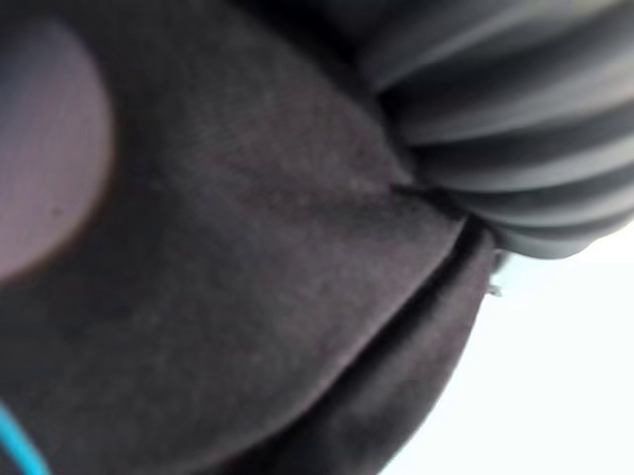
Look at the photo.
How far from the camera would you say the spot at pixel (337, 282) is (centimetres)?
6.3 cm
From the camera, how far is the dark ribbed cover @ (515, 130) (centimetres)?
5.9 cm
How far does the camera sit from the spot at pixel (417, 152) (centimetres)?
7.0 cm
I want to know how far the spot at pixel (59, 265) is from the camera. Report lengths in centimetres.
5.3 cm
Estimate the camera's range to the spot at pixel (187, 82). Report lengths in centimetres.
5.3 cm
